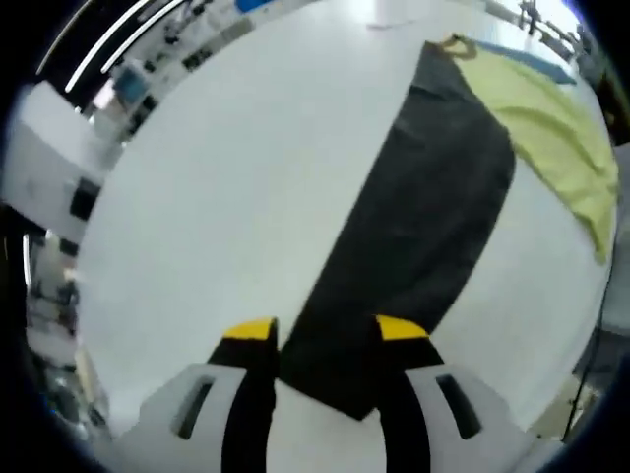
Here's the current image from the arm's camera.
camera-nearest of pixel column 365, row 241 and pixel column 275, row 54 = pixel column 365, row 241
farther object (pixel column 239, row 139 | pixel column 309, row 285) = pixel column 239, row 139
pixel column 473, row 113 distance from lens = 6.3 inches
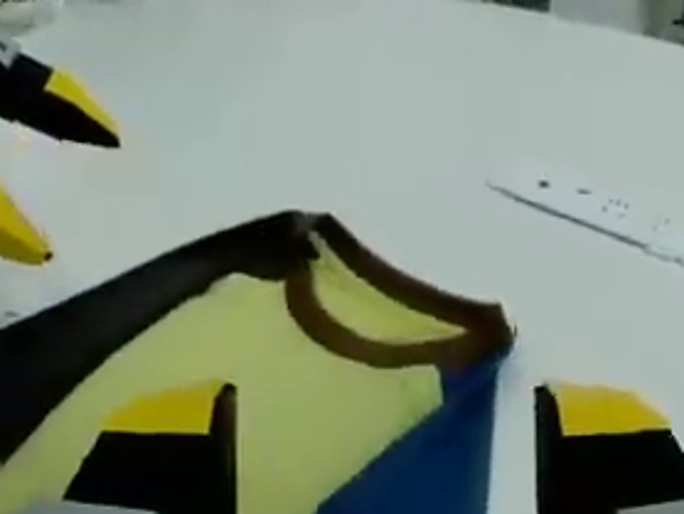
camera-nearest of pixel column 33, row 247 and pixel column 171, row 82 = pixel column 33, row 247
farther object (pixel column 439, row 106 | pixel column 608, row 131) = pixel column 439, row 106
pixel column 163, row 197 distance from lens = 16.6 inches
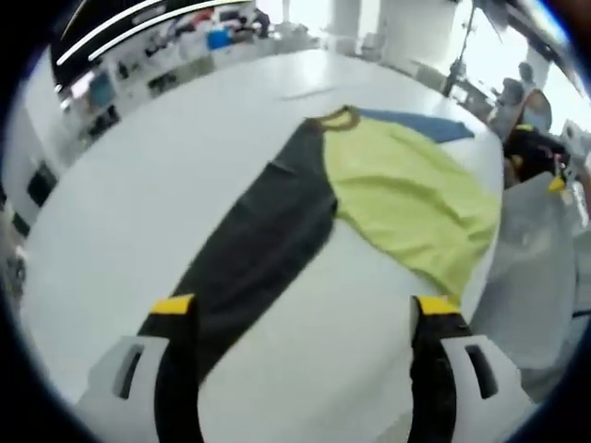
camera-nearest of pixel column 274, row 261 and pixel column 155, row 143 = pixel column 274, row 261
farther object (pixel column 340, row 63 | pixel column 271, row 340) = pixel column 340, row 63
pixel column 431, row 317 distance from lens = 2.9 inches
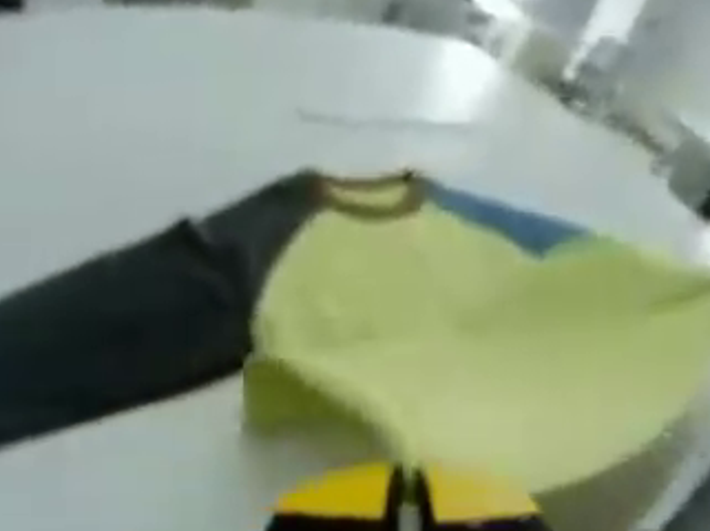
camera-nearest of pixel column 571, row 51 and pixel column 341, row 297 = pixel column 341, row 297
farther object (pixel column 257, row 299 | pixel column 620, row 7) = pixel column 620, row 7
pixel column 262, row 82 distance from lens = 25.3 inches
